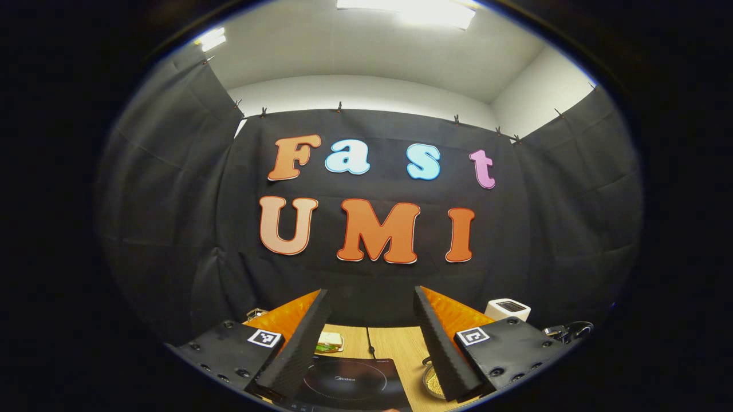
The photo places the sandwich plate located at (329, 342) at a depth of 43 centimetres.
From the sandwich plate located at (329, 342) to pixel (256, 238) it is 60 centimetres.
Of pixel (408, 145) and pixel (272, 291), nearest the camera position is pixel (272, 291).
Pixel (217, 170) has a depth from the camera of 71 centimetres.
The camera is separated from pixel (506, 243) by 72 centimetres.
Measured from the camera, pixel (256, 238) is 73 centimetres away.
